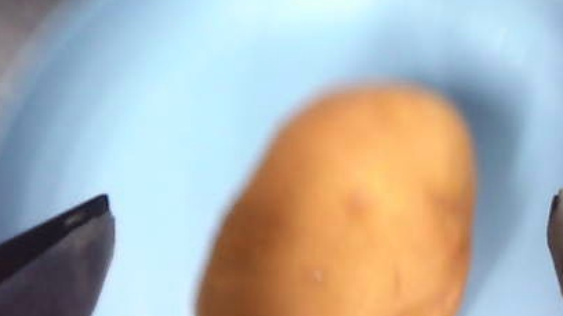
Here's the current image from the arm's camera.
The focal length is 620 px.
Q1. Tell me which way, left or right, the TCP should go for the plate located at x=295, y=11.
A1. left

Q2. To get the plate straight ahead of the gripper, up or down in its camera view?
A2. up

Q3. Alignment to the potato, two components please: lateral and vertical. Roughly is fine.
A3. right: 2mm, then down: 5mm

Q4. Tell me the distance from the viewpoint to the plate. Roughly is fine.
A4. 198mm

